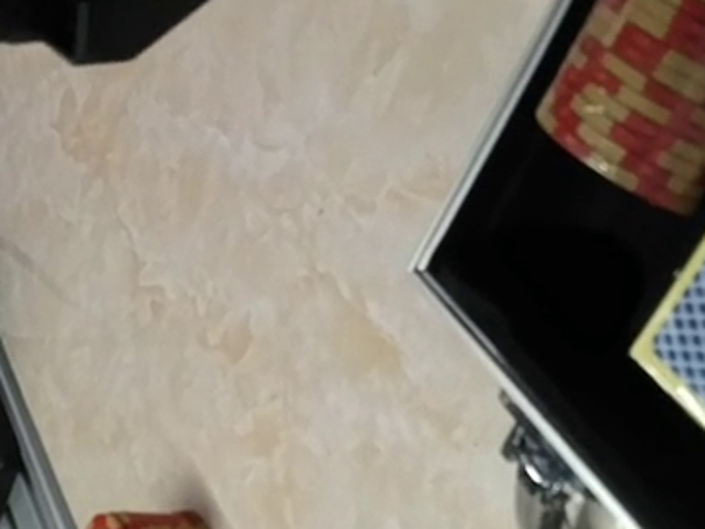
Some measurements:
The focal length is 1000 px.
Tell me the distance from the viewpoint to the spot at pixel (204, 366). 36.7 cm.
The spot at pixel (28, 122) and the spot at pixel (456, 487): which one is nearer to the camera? The spot at pixel (456, 487).
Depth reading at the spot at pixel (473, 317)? 22.0 cm.
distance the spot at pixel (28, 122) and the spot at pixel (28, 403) 15.6 cm.
